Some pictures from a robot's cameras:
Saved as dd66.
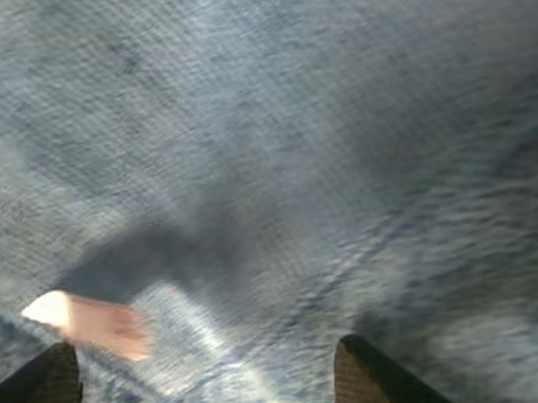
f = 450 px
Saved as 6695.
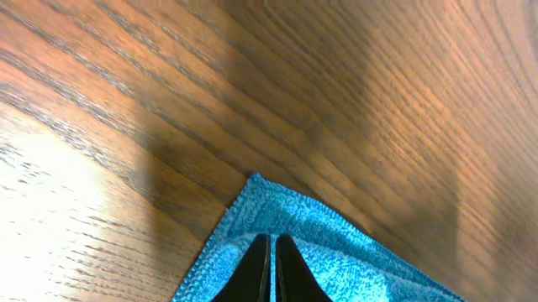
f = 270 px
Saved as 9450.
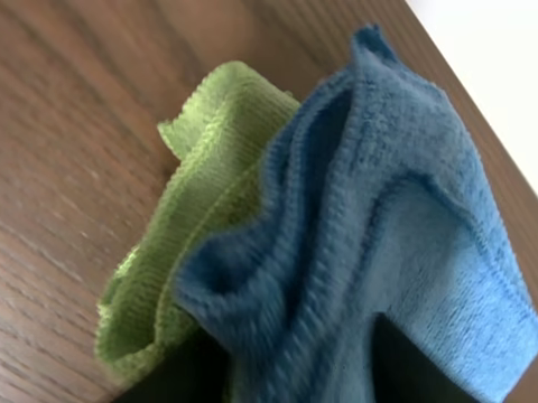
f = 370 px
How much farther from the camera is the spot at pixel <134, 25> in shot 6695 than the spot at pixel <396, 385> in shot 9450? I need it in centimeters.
3.4 centimeters.
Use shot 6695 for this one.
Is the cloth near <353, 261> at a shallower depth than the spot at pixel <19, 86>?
No.
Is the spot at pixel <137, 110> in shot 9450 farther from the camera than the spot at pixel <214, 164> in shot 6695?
Yes.
